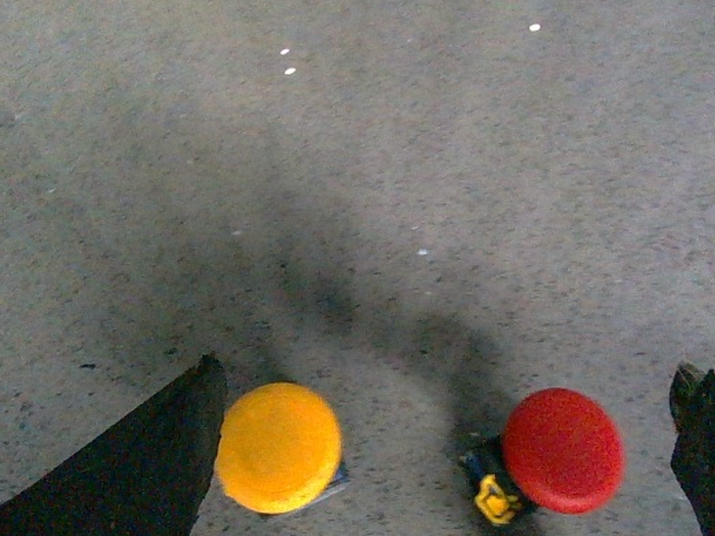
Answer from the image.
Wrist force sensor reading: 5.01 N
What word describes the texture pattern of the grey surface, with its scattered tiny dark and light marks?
Speckled
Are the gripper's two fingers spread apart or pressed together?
The two fingers are spread apart.
Along the approach vector, what's the offset from the TCP to the yellow button at (281, 447)? I need it in cm. Number only.
3.3
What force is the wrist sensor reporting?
5.01 N
Where's the yellow button at (281, 447) relative to the claw, left or right?
left
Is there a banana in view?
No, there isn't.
